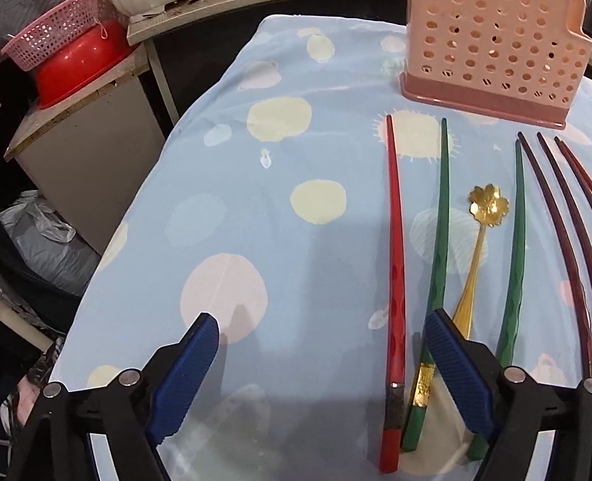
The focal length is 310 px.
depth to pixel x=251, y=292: 15.1 centimetres
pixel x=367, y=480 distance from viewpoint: 9.4 centimetres
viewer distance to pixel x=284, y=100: 24.7 centimetres
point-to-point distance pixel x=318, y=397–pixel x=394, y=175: 13.9 centimetres
